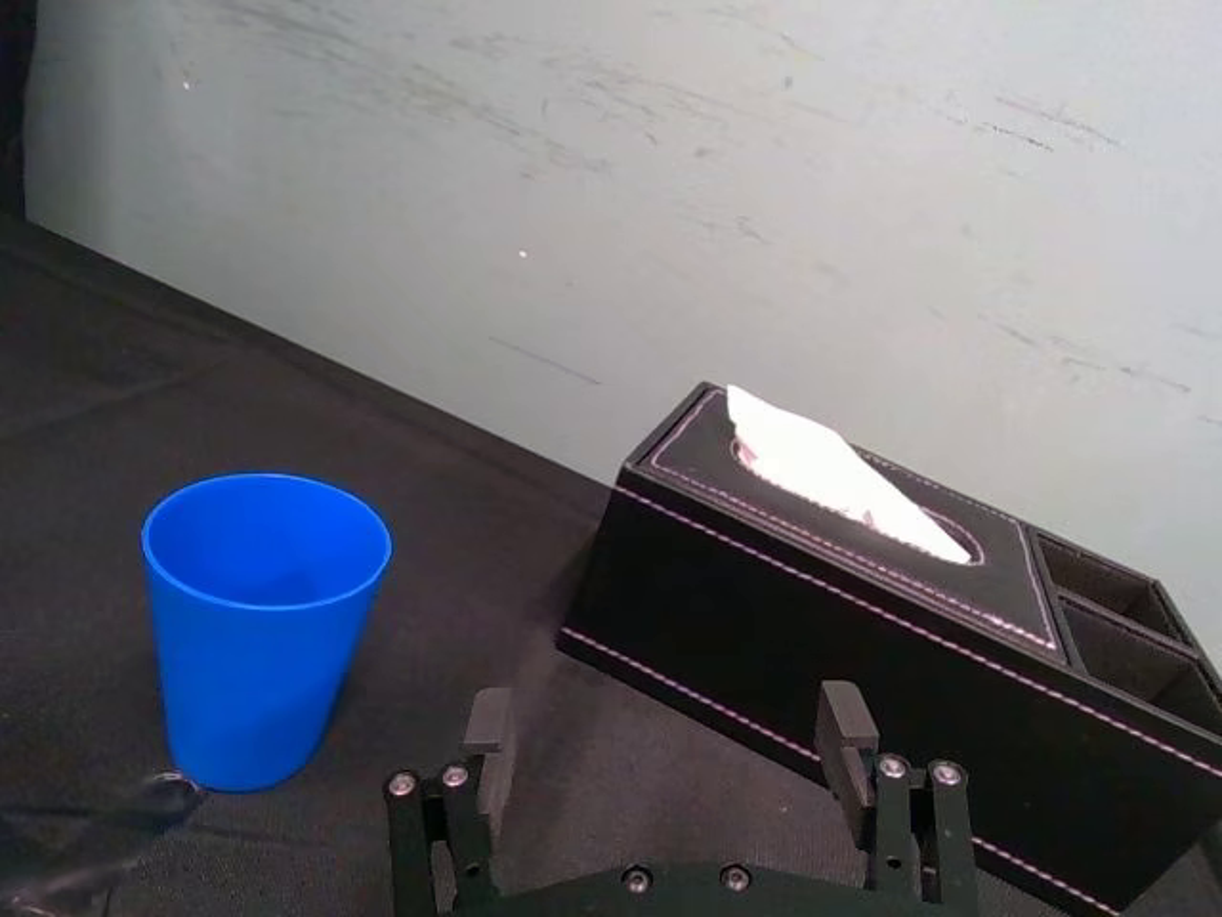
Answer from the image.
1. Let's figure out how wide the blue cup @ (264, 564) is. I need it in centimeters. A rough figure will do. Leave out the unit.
5
